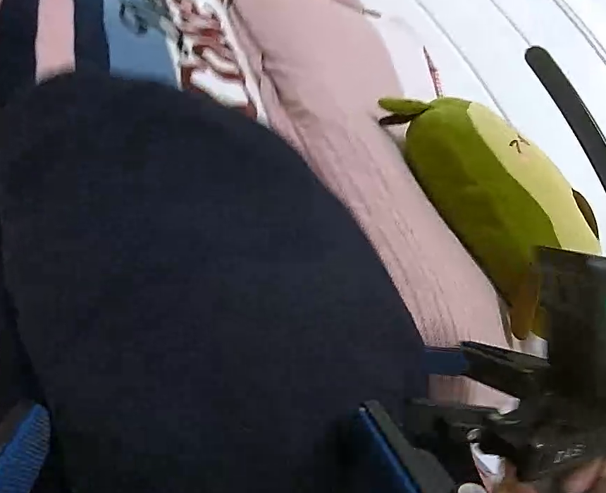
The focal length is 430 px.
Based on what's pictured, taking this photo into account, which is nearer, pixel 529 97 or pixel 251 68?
pixel 251 68

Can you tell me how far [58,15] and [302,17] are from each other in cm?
35.0

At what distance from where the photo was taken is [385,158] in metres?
0.438

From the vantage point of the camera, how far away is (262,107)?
1.446ft

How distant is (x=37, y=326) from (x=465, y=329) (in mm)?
343

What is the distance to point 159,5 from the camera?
389mm

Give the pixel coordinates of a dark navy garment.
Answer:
[201, 305]

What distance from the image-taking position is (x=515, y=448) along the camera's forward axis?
165mm

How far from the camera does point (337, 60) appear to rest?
50.0 centimetres

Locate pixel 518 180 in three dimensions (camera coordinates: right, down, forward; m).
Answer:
(0.239, -0.075, 0.427)

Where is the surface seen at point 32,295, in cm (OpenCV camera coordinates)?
(-9.4, 1.6, 12.9)

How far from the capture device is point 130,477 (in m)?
0.109

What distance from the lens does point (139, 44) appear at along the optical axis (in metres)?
0.317

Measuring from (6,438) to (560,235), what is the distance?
1.659 ft

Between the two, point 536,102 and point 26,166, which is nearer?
point 26,166

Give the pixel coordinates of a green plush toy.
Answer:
[483, 178]

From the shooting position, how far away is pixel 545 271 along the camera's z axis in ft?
0.811

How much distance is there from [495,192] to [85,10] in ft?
1.398

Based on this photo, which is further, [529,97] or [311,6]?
[529,97]
